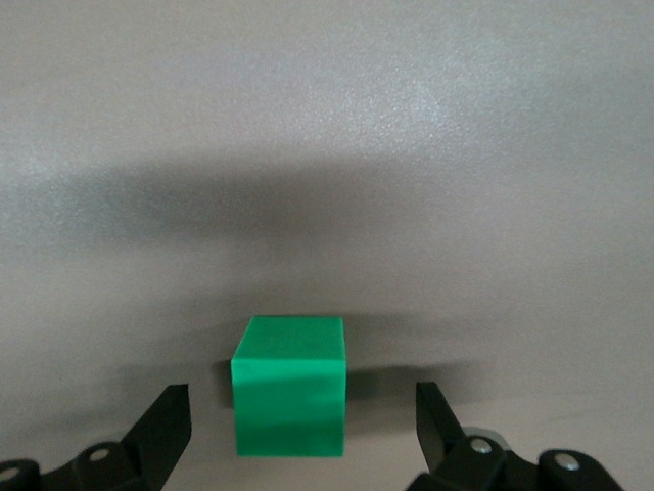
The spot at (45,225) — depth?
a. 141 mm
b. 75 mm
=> a. 141 mm
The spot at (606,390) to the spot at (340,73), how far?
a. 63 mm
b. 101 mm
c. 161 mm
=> c. 161 mm
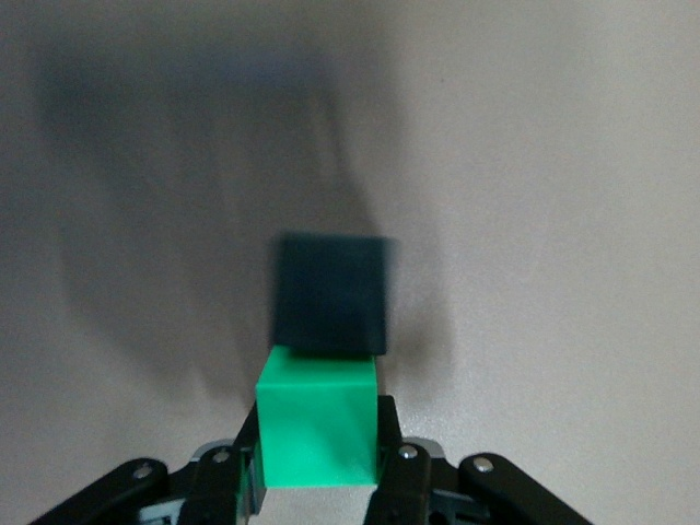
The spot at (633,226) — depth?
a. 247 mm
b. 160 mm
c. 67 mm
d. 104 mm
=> b. 160 mm
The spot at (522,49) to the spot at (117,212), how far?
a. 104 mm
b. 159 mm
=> b. 159 mm
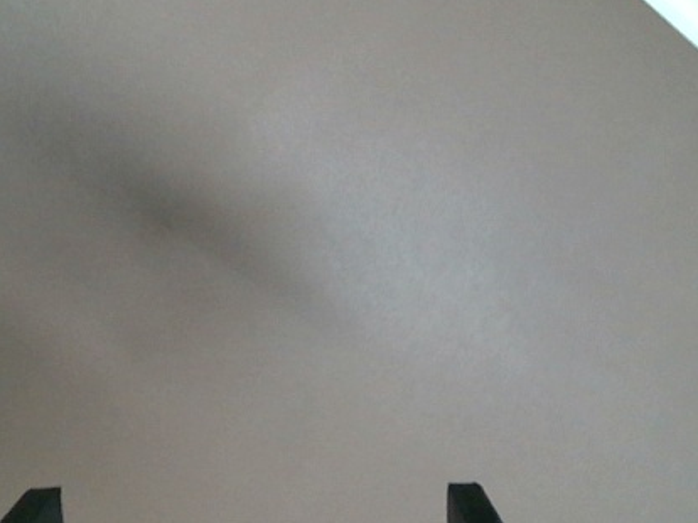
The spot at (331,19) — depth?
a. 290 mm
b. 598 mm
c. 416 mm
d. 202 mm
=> c. 416 mm
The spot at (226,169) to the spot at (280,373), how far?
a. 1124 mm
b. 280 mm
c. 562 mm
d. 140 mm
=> d. 140 mm
